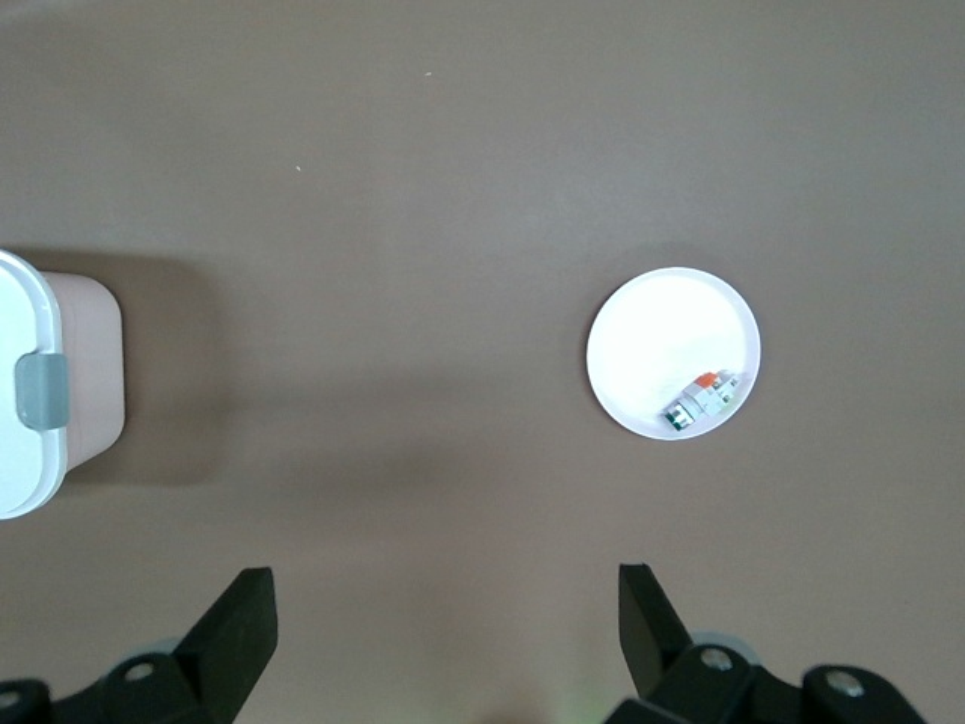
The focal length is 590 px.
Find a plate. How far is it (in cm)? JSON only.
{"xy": [674, 325], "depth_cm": 62.7}
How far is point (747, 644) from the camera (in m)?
0.682
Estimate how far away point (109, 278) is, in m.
0.632
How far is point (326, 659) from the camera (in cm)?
69.3
